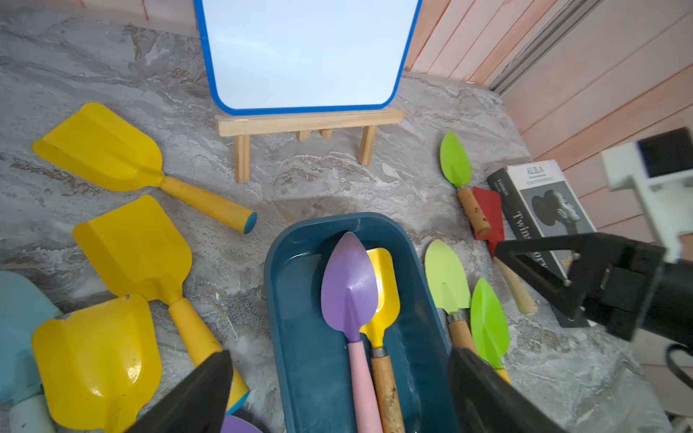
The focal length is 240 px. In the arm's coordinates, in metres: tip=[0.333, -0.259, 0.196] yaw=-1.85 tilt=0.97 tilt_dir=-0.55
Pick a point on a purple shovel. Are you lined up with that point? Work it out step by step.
Purple shovel: at (350, 286)
Going straight down, the gripper lands at: (277, 351)
Offset right in the picture: about 0.072 m
Offset up in the picture: about 0.063 m
Picture right, in the arm's axes = (cos(yaw), sin(yaw)) = (cos(-1.85), sin(-1.85)) = (-0.276, -0.961)
Picture up, in the arm's axes = (-sin(yaw), cos(yaw)) = (0.961, -0.276)
Move = offset right * picture right + offset up * picture up = 0.072 * (-0.276, -0.961) + 0.063 * (0.961, -0.276) = (0.041, -0.087) m
Target = tip + move = (0.333, -0.259) + (0.041, -0.087) = (0.374, -0.346) m
Length of the move = sqrt(0.041^2 + (-0.087)^2) = 0.096 m
Lined up (within 0.02 m)? 0.096 >= 0.02, so no
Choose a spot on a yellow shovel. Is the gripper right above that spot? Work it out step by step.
Yellow shovel: at (95, 145)
Going straight down, the gripper lands at: (277, 351)
Offset right in the picture: about -0.201 m
Offset up in the picture: about 0.175 m
Picture right, in the arm's axes = (cos(yaw), sin(yaw)) = (cos(-1.85), sin(-1.85)) = (-0.276, -0.961)
Picture up, in the arm's axes = (-sin(yaw), cos(yaw)) = (0.961, -0.276)
Move = offset right * picture right + offset up * picture up = -0.201 * (-0.276, -0.961) + 0.175 * (0.961, -0.276) = (0.224, 0.145) m
Target = tip + move = (0.333, -0.259) + (0.224, 0.145) = (0.557, -0.114) m
Length of the move = sqrt(0.224^2 + 0.145^2) = 0.267 m
Lined up (within 0.02 m)? 0.267 >= 0.02, so no
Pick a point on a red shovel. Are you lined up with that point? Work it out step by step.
Red shovel: at (487, 197)
Going straight down, the gripper lands at: (277, 351)
Offset right in the picture: about 0.340 m
Offset up in the picture: about 0.228 m
Picture right, in the arm's axes = (cos(yaw), sin(yaw)) = (cos(-1.85), sin(-1.85)) = (-0.276, -0.961)
Picture up, in the arm's axes = (-sin(yaw), cos(yaw)) = (0.961, -0.276)
Move = offset right * picture right + offset up * picture up = 0.340 * (-0.276, -0.961) + 0.228 * (0.961, -0.276) = (0.125, -0.390) m
Target = tip + move = (0.333, -0.259) + (0.125, -0.390) = (0.458, -0.649) m
Length of the move = sqrt(0.125^2 + (-0.390)^2) = 0.410 m
Lined up (within 0.02 m)? 0.410 >= 0.02, so no
